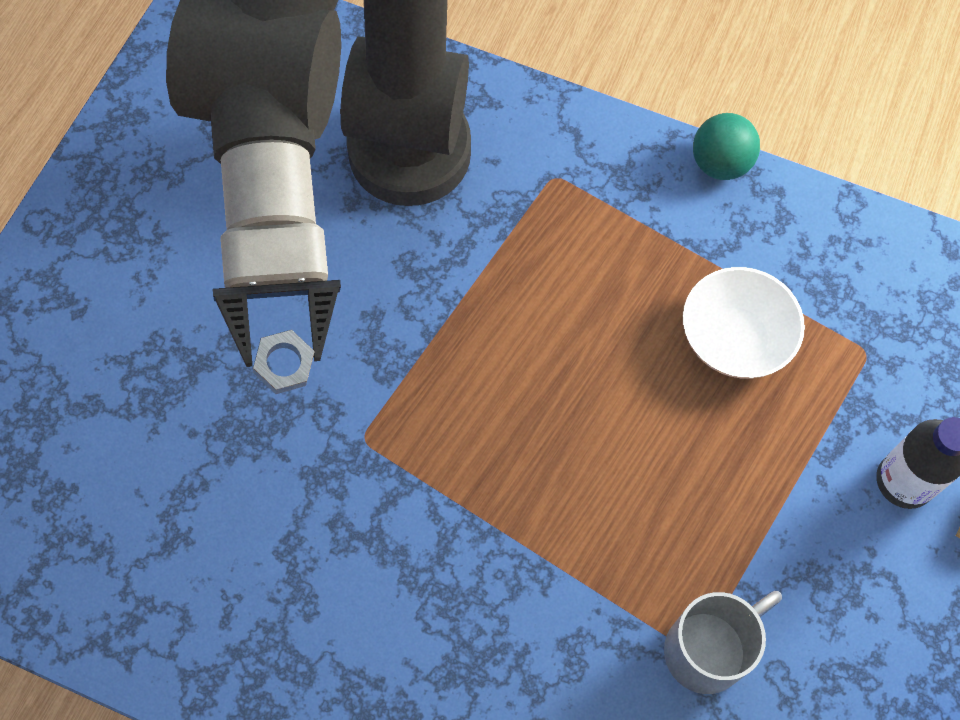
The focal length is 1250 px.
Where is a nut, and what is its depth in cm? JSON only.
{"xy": [283, 342], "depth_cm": 87.7}
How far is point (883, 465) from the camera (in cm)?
113.9
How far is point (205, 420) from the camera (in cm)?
117.0
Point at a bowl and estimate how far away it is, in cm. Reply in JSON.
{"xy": [743, 322], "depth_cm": 121.1}
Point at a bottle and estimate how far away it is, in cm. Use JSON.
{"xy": [921, 464], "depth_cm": 106.4}
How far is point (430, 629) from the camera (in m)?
1.097
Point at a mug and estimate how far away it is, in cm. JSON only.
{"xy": [717, 641], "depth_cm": 109.2}
